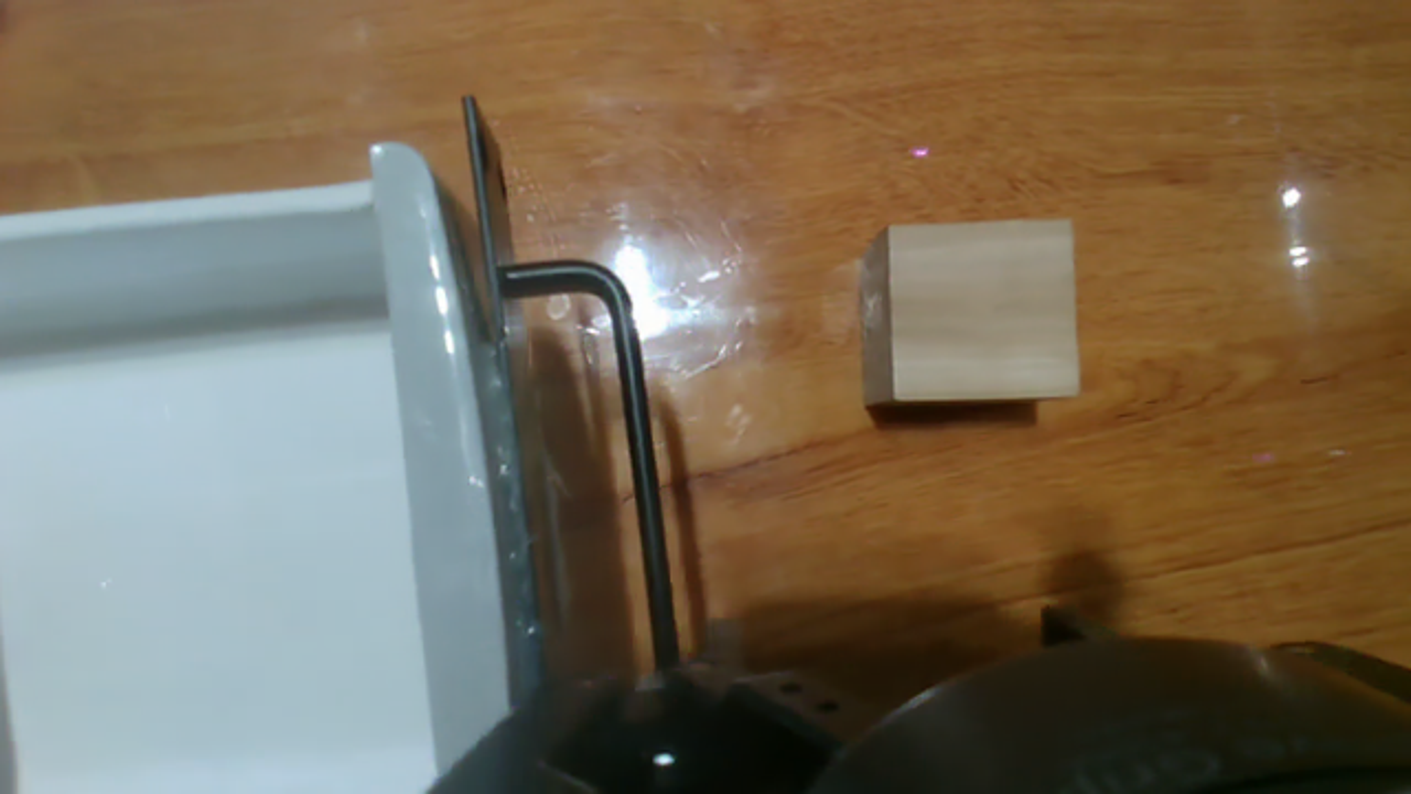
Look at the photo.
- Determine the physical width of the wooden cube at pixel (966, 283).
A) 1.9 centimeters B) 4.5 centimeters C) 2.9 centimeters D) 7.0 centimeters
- D
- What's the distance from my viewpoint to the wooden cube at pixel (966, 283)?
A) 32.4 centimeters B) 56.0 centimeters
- A
